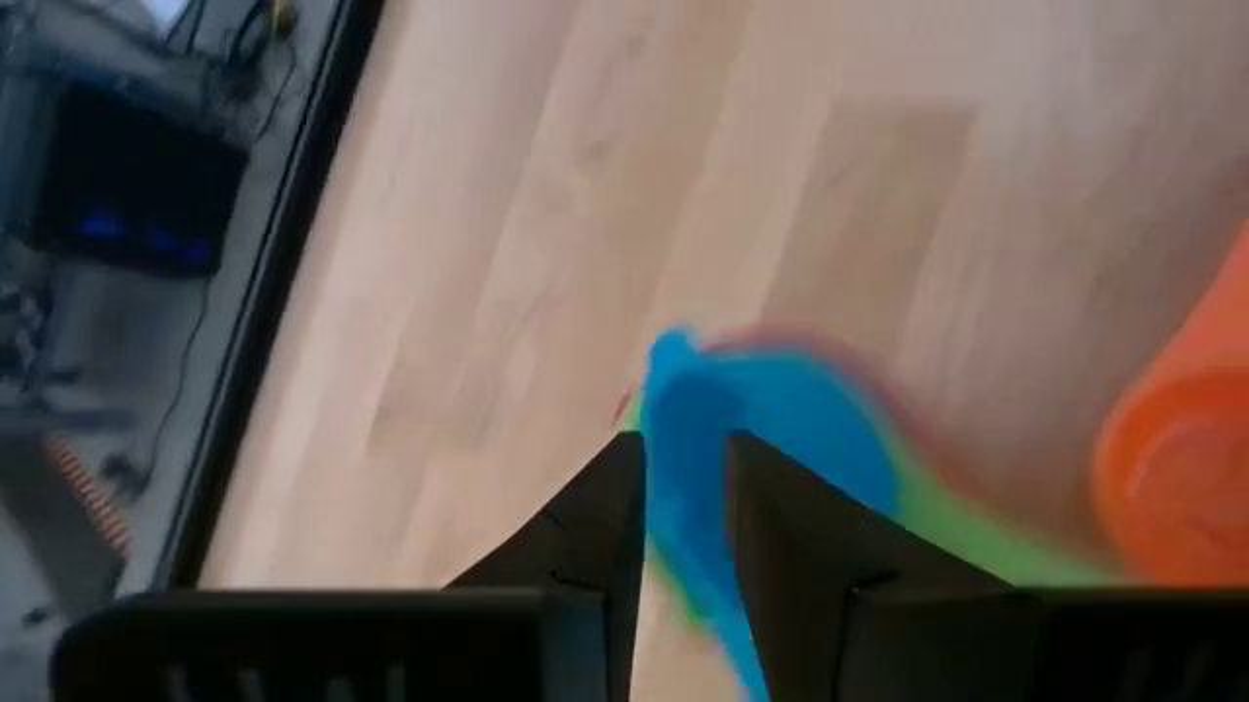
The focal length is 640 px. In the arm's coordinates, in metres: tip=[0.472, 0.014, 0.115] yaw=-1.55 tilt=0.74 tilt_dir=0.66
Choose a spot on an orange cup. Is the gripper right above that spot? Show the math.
Orange cup: pixel (1173, 441)
Where the gripper would land: (832, 480)
Error right in the image ≈ 0.087 m
Error up in the image ≈ 0.007 m
Image right, in the arm's axes = (cos(yaw), sin(yaw)) = (cos(-1.55), sin(-1.55)) = (0.021, -1.000)
Image up, in the arm's axes = (-sin(yaw), cos(yaw)) = (1.000, 0.021)
Move = error right × image right + error up × image up = 0.087 × (0.021, -1.000) + 0.007 × (1.000, 0.021) = (0.009, -0.087) m
Goal = tip + move = (0.472, 0.014) + (0.009, -0.087) = (0.481, -0.073) m
Distance to move = √(0.009² + (-0.087)²) = 0.087 m
Lined up (within 0.02 m)? 0.087 ≥ 0.02, so no
